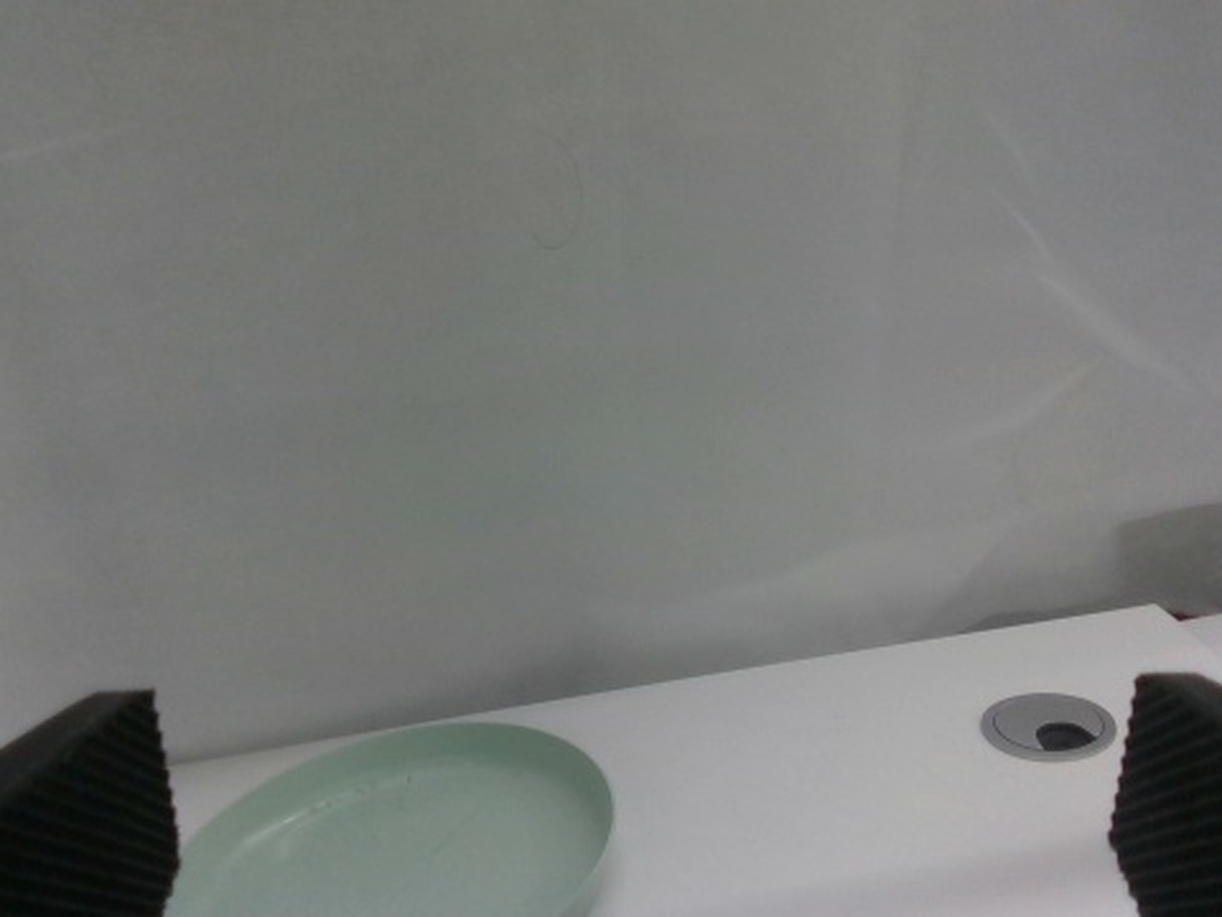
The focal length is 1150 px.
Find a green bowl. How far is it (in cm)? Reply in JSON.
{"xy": [403, 816], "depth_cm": 51.5}
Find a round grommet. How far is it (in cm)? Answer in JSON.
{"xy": [1050, 727], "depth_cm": 51.0}
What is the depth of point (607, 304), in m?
0.579
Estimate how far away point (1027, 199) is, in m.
0.598
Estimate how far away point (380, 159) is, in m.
0.549
